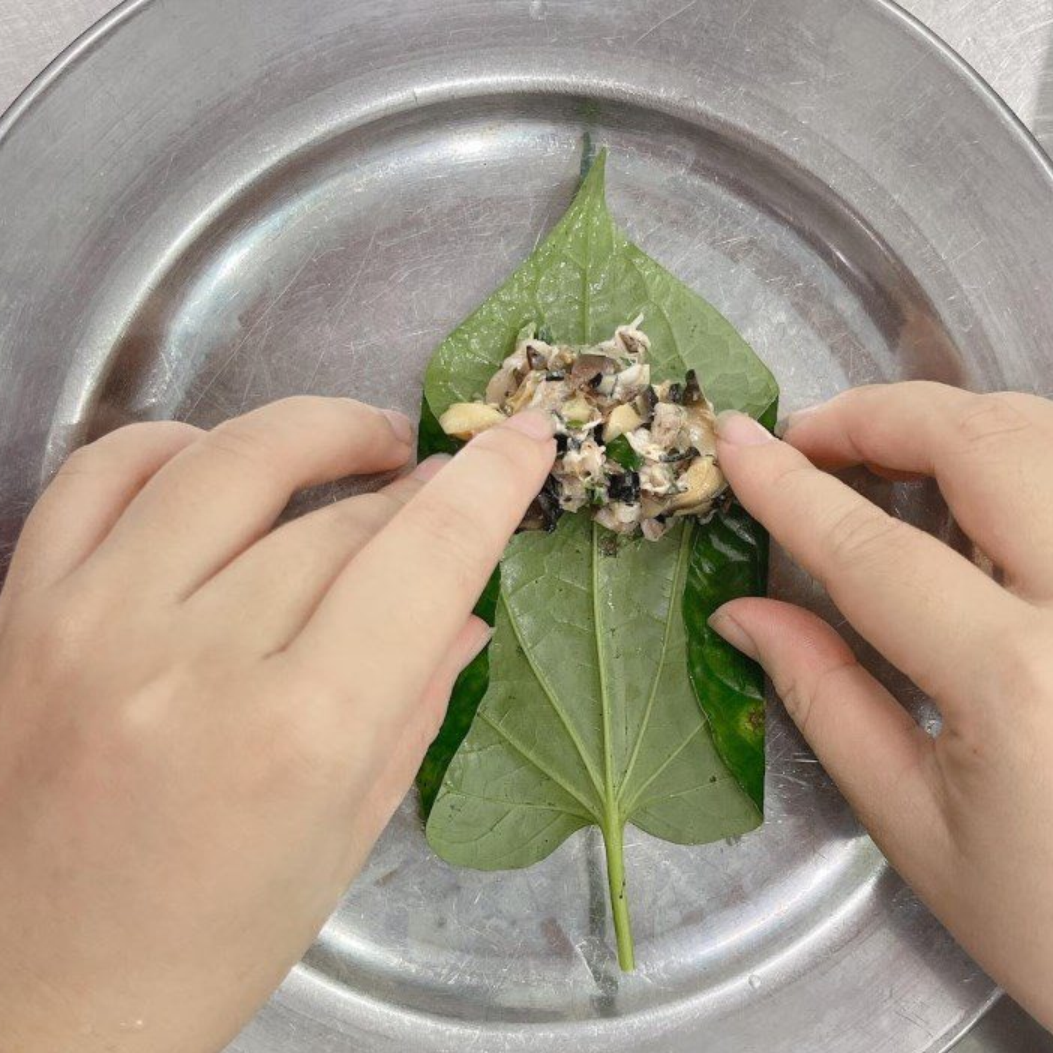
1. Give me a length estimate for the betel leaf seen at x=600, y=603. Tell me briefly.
16.6 cm end to end.
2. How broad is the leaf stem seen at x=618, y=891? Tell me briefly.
Looks like 0.3 cm.
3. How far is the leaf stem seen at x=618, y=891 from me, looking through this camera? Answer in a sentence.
It's roughly 27.8 cm from the lens.
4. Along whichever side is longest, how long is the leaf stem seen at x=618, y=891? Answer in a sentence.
That's around 3.3 cm.
